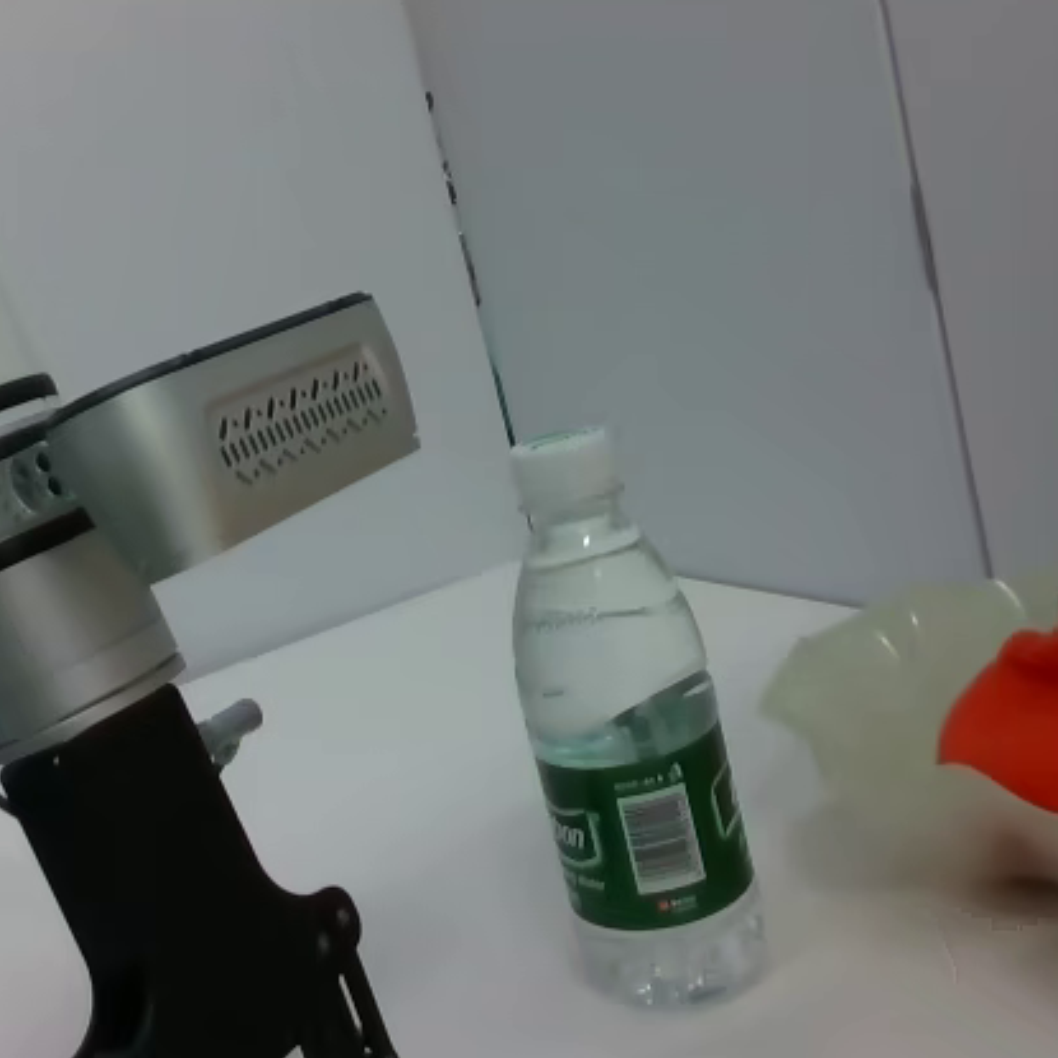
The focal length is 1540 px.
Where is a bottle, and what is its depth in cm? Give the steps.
Location: (628, 776)
Edges: (555, 436), (690, 1004)
Apparent size = √((690 − 555)² + (1004 − 436)²) = 584 px
Real size ≈ 17.9 cm
Distance = focal length × real size / apparent size = 1540 × 17.9 / 584 = 47.2 cm
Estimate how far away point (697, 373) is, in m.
0.861
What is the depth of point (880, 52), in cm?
67.7
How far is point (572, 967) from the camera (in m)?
0.520
